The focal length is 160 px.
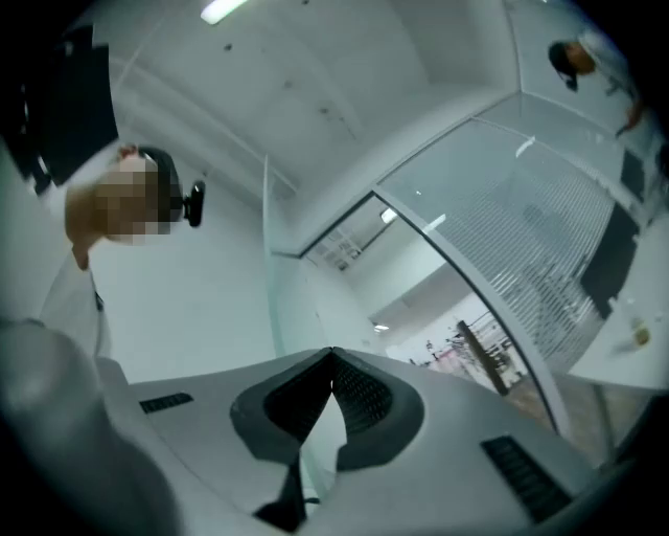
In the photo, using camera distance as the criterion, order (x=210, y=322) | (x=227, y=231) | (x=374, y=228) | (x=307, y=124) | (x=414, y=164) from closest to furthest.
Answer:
(x=210, y=322), (x=414, y=164), (x=227, y=231), (x=307, y=124), (x=374, y=228)

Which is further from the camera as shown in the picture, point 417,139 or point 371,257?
point 371,257

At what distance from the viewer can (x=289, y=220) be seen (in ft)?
6.064

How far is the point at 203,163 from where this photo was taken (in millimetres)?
1374

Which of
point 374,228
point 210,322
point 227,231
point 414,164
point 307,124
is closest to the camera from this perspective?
point 210,322

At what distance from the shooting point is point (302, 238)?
1526mm

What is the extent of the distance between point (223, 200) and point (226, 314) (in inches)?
55.29

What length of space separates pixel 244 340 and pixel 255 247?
0.998m

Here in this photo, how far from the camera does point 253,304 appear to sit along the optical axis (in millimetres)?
1081

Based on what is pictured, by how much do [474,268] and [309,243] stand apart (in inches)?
47.95

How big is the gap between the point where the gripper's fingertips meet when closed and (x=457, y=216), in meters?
0.998

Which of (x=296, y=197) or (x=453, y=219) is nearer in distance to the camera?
(x=453, y=219)

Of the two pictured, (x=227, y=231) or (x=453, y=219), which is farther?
(x=227, y=231)

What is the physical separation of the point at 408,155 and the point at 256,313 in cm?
173.1

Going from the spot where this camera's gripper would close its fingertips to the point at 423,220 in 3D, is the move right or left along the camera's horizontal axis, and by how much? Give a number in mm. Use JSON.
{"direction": "right", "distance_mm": 539}

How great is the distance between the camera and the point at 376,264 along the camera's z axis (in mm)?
3008

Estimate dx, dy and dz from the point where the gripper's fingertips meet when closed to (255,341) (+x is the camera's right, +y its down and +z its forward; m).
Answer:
(-0.489, 0.402, 0.786)

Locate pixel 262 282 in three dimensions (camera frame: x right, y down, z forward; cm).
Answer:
(-62.3, 10.8, 131.7)

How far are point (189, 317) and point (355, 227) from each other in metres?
2.675

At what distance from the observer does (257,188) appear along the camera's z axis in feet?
5.687

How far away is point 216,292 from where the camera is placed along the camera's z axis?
2.885 ft

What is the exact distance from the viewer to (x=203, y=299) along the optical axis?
0.768 meters

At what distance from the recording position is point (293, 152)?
1830 mm

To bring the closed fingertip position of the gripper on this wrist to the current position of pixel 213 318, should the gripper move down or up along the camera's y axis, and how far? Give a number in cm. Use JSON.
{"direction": "down", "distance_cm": 22.8}

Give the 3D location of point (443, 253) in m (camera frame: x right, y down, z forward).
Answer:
(0.582, -0.085, 0.740)

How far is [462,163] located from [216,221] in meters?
2.053

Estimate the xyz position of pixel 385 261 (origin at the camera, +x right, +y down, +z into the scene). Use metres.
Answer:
(0.970, -0.164, 2.916)
